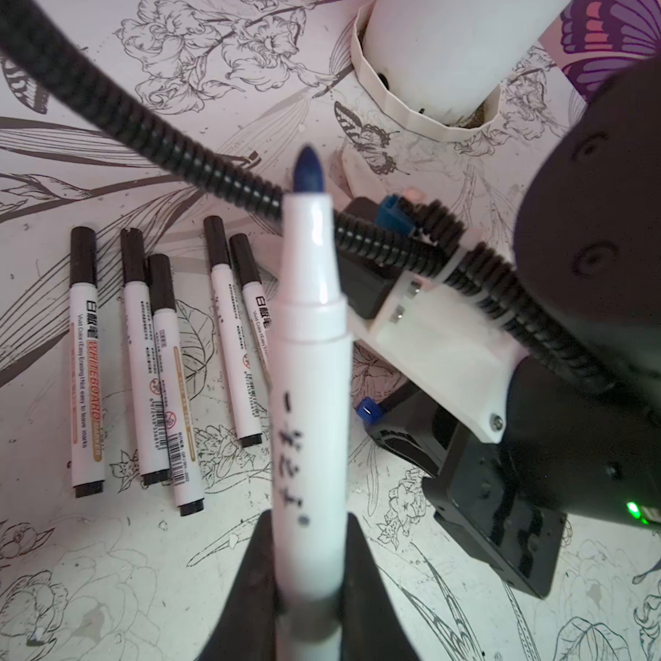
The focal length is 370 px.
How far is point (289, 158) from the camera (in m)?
0.294
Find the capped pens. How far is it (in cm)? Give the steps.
Position in the image: (152, 367)
Opposite edges: (128, 229), (156, 482)
Apparent size = √((156 − 128)² + (482 − 229)²) = 255 px
Physical size ≈ 13.6 cm
Depth = focal length × physical size / apparent size = 370 × 13.6 / 255 = 19.7 cm
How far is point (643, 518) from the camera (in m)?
0.111
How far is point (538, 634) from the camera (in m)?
0.230
